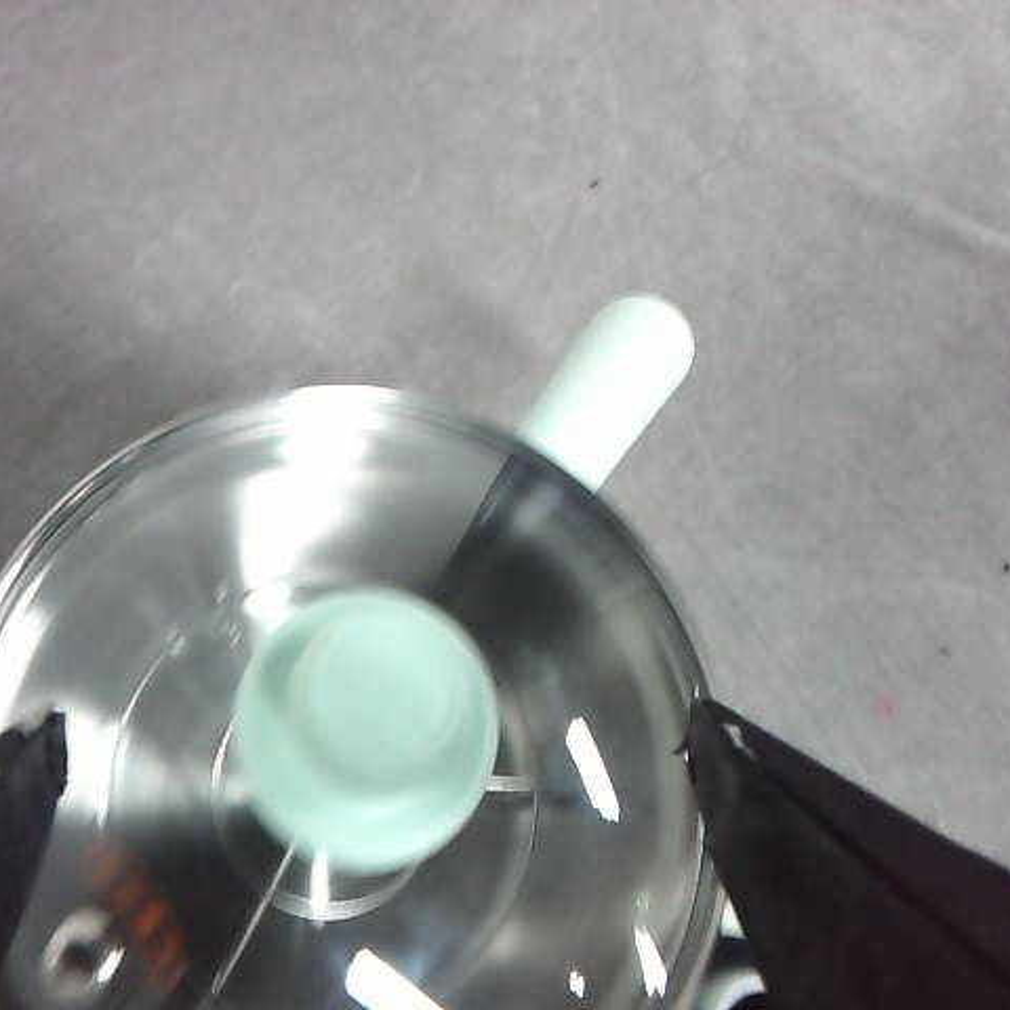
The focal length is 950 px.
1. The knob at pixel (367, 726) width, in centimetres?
5
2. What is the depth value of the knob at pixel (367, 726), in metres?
0.16
